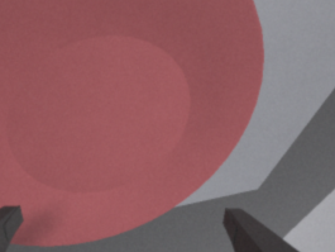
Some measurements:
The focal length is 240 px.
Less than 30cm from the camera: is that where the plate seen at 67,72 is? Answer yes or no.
yes
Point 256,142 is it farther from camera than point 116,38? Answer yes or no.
yes
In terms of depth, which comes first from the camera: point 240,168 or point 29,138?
point 29,138
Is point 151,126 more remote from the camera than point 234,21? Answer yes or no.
yes
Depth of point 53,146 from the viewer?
15.9cm
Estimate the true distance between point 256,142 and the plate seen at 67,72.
22.9cm
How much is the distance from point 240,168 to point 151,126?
17.2cm
